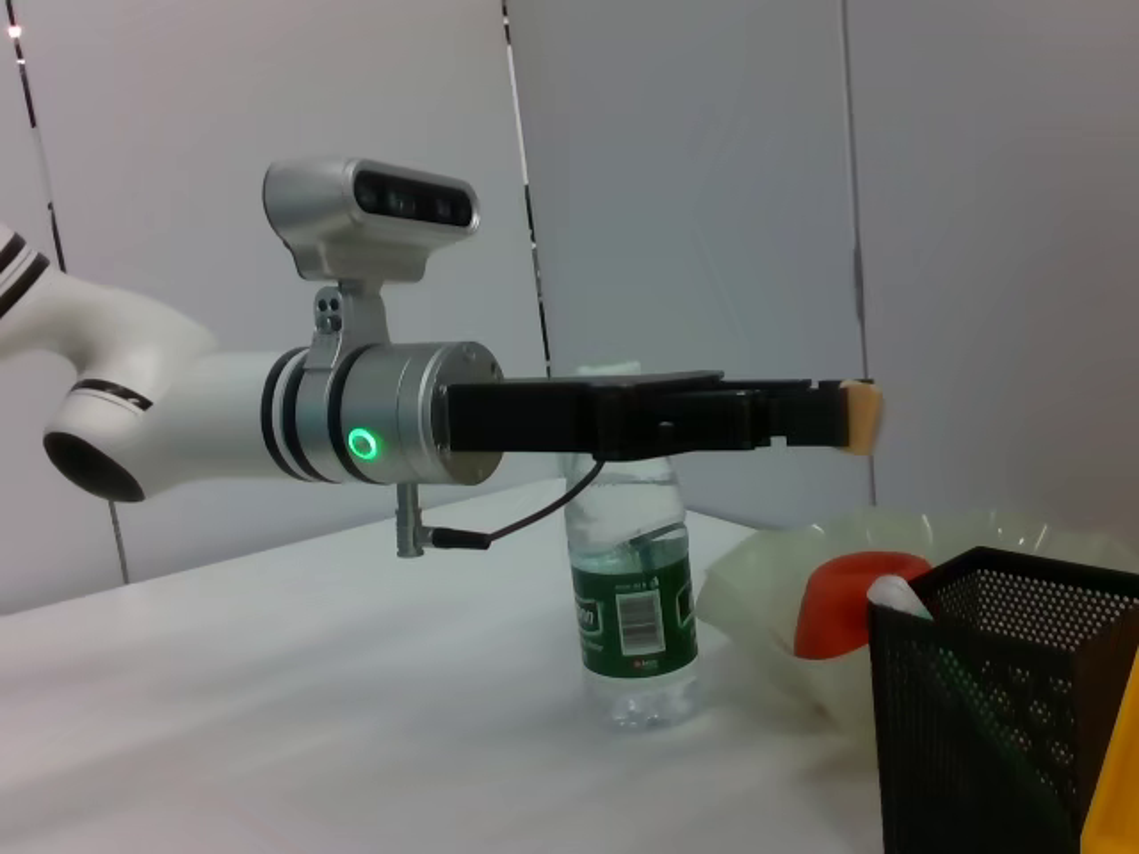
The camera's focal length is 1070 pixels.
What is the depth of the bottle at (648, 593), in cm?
51.7
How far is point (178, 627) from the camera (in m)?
0.759
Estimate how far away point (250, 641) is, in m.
0.716
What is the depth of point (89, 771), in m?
0.557
